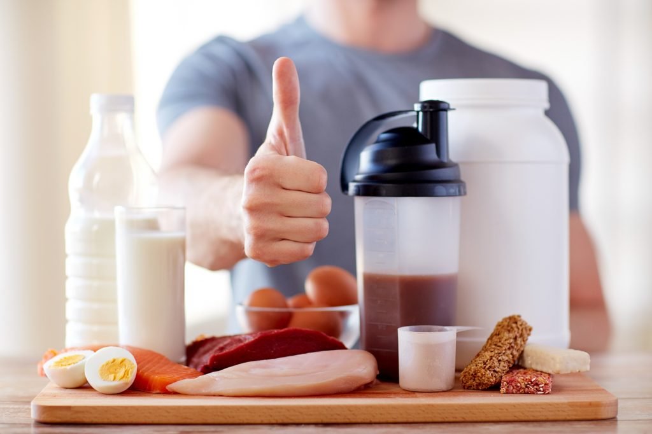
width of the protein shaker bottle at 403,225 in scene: 83 mm.
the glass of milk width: 56 mm.
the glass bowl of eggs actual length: 111 mm.
